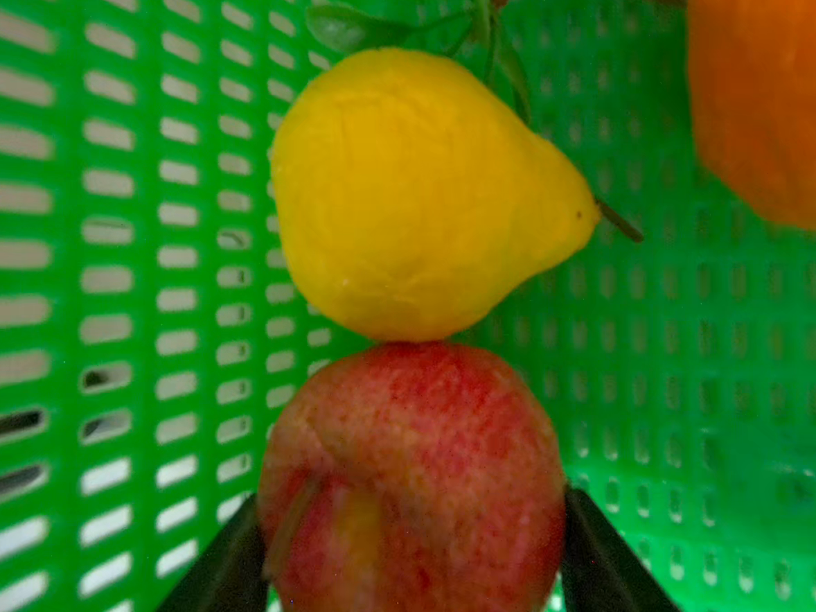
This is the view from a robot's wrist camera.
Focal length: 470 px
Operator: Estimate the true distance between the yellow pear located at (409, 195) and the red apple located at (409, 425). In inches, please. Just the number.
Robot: 1.4
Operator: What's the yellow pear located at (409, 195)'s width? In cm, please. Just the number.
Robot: 4.9
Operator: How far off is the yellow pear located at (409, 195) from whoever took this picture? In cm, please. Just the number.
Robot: 7.5
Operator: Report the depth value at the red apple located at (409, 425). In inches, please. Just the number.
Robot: 2.9
